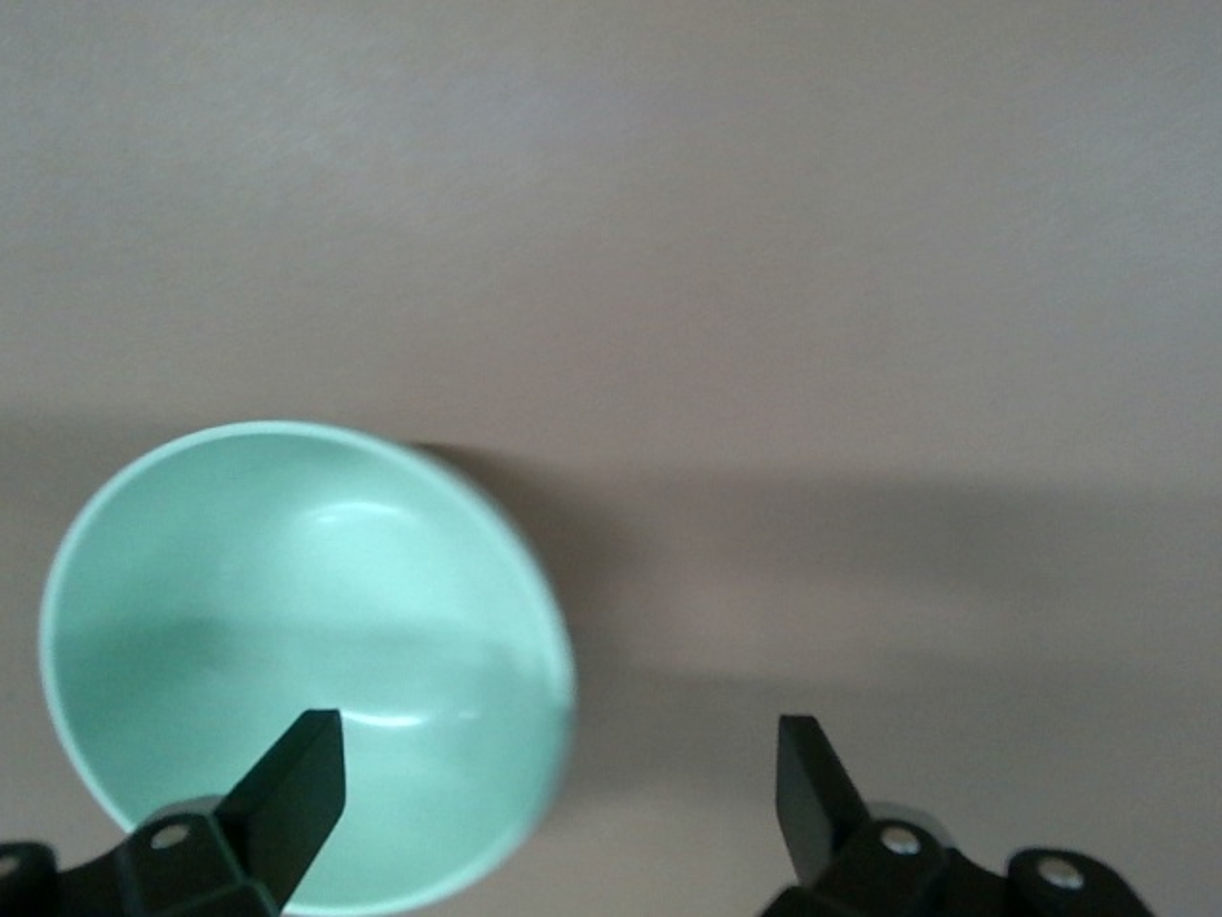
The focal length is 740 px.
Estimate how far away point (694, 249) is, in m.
0.209
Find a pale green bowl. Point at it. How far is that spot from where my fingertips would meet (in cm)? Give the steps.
Where the fingertips would meet: pixel (567, 730), depth ≈ 16.4 cm
Pale green bowl: pixel (277, 568), depth ≈ 22.6 cm
Forward = object depth - fingertip depth = 22.6 - 16.4 = 6.2 cm
Right of the fingertips ≈ -9.3 cm
Down from the fingertips ≈ -2.7 cm
Total distance = √(forward² + right² + down²) = √(6.2² + (-9.3)² + (-2.7)²) = 11.5 cm
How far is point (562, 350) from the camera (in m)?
0.216
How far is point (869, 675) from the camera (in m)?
0.229
